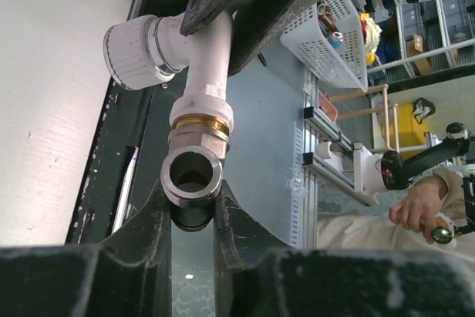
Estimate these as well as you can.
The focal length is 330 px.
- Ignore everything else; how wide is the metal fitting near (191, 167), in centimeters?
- 1.9 cm
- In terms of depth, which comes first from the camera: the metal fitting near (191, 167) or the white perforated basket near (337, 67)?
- the metal fitting
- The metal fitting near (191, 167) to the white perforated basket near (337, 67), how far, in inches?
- 32.3 in
